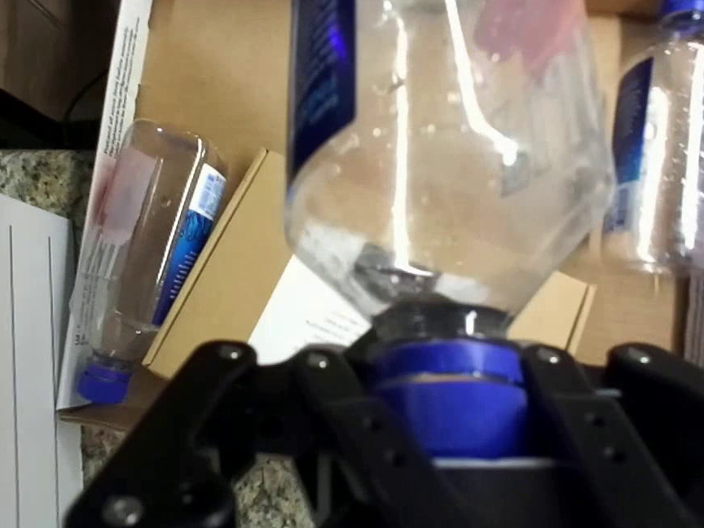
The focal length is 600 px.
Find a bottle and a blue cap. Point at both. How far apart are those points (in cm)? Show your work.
Bottle: at (164, 193), depth ~ 37.2 cm
Blue cap: at (102, 380), depth ~ 37.8 cm
Difference in the image plane ~ 12.5 cm
Depth difference = 37.8 - 37.2 = 0.6 cm
Distance = sqrt(difference in the image plane**2 + depth difference**2) = sqrt(12.5**2 + 0.6**2) = 12.5 cm
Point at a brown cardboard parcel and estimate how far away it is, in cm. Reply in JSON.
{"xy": [214, 83], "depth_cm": 43.2}
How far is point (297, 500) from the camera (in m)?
0.117
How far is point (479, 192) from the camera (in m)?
0.131
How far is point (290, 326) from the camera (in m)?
0.364
